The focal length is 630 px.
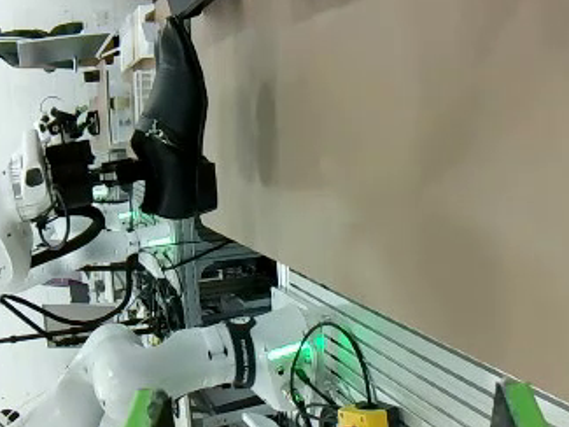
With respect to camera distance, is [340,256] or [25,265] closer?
[340,256]

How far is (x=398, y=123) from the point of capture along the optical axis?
581mm

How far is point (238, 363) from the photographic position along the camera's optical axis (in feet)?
3.548

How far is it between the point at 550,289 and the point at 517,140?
10.9cm

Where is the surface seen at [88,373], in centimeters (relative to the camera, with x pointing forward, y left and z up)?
(96.4, 31.5, -25.4)

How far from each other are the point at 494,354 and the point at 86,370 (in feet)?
2.305

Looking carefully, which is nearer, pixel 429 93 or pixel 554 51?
pixel 554 51

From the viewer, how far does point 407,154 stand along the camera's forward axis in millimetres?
573

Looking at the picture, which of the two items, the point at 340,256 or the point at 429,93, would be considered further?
the point at 340,256

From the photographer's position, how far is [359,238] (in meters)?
0.670

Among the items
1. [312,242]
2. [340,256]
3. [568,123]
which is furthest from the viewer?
[312,242]

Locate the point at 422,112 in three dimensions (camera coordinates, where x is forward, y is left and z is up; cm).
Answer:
(54.1, -12.0, 8.8)

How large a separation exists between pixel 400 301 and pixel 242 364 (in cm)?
54.8

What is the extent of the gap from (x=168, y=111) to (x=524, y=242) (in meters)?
0.519

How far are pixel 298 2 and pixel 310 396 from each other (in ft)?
2.141

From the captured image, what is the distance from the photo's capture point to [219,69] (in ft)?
3.501

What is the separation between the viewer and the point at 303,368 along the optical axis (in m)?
1.098

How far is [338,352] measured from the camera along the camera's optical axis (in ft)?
3.415

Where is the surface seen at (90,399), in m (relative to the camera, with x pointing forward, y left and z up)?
(0.953, 0.312, -0.294)

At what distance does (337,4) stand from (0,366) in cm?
506.7

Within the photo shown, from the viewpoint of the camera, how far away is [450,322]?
52.9 cm

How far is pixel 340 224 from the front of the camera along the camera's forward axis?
0.708 m

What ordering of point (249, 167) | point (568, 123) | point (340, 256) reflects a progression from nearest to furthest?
point (568, 123) < point (340, 256) < point (249, 167)
